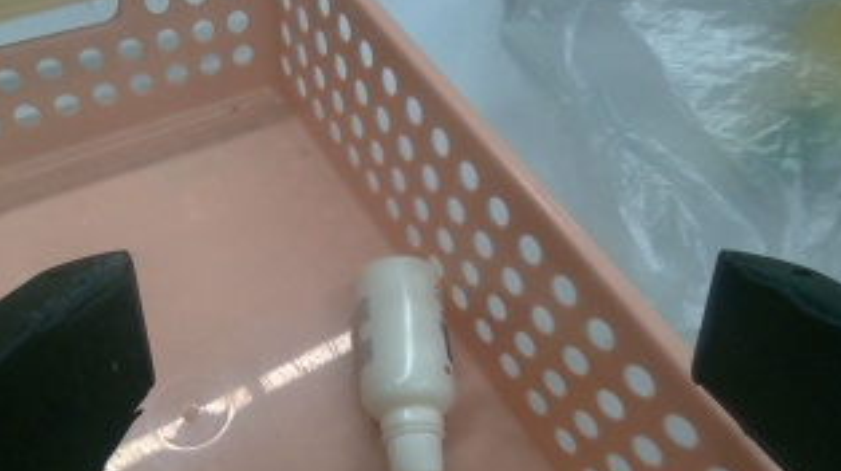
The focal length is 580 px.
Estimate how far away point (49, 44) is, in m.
0.21
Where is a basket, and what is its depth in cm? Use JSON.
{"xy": [234, 135], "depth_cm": 25.9}
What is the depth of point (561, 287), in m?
0.16
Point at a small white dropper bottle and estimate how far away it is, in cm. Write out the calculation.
Pixel: (400, 319)
Endpoints: (363, 390), (451, 379)
Apparent size = sqrt((451 - 363)**2 + (390 - 379)**2) = 89 px
Real size ~ 2.8 cm
Distance from the camera = focal length * real size / apparent size = 580 * 2.8 / 89 = 18.2 cm
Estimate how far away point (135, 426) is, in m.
0.19
